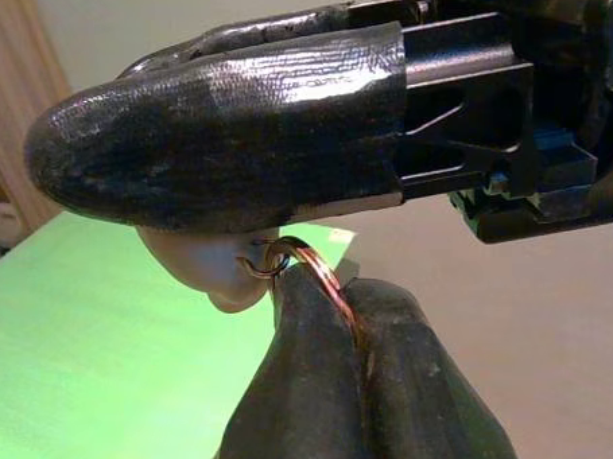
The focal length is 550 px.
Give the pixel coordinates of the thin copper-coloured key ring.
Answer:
(321,271)

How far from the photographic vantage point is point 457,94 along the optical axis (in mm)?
86

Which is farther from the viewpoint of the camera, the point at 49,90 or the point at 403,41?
the point at 49,90

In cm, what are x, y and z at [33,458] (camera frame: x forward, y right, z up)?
(45.5, -23.9, -20.0)

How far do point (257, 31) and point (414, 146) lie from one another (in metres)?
0.048

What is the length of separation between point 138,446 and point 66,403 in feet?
0.324

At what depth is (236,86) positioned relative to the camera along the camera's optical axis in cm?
8.3

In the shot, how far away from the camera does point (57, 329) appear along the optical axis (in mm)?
596

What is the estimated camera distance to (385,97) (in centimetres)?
8.2

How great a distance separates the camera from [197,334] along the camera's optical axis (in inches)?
22.11

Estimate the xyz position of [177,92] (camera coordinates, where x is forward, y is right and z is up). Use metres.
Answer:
(0.083, -0.020, 0.021)

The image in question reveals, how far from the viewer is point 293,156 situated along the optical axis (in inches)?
3.31

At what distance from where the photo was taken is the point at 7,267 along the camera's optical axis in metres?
0.716

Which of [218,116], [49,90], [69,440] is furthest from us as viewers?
[49,90]

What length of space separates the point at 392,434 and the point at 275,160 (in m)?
0.044

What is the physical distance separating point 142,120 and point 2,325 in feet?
2.104

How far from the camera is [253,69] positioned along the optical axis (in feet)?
0.275
